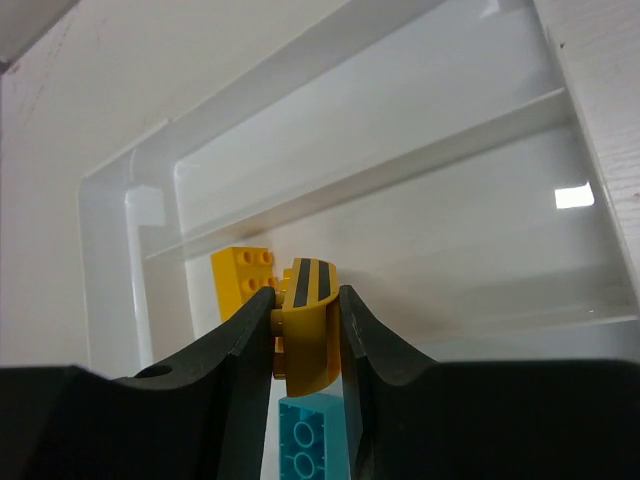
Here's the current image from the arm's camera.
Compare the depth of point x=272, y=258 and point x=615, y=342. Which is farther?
point x=272, y=258

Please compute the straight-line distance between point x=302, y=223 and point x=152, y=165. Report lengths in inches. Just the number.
5.4

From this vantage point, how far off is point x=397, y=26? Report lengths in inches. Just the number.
8.0

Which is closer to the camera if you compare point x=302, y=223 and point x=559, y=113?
point x=559, y=113

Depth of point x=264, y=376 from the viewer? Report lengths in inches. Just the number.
4.3

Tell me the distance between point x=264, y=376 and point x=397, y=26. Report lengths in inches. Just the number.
7.3

